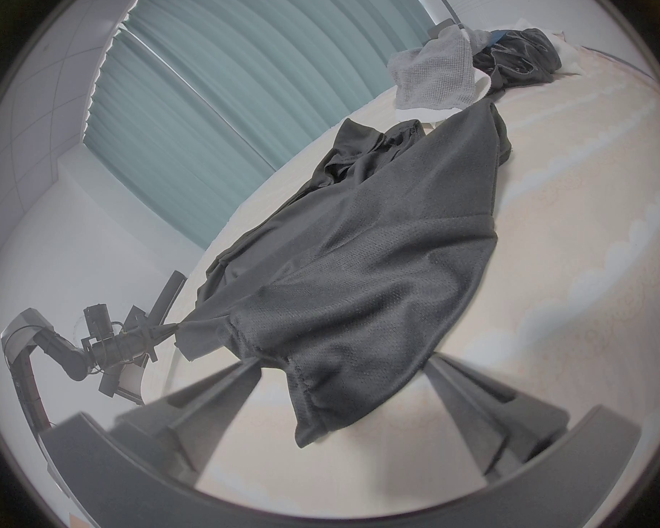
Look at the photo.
<question>How far back from the lens is point (295, 100)?</question>
<answer>1105mm</answer>
<question>What's the depth to point (301, 411)?</question>
<answer>93mm</answer>
<question>I'm trying to figure out if point (389, 384) or point (333, 184) is closer to the camera. Which?</question>
<answer>point (389, 384)</answer>
<question>Depth to point (246, 184), please.</question>
<answer>1652mm</answer>
<question>Could you estimate how far point (485, 287) is from the camera?</question>
<answer>74mm</answer>
<question>If I'm looking through this camera, how far away is point (387, 96)?</question>
<answer>615mm</answer>
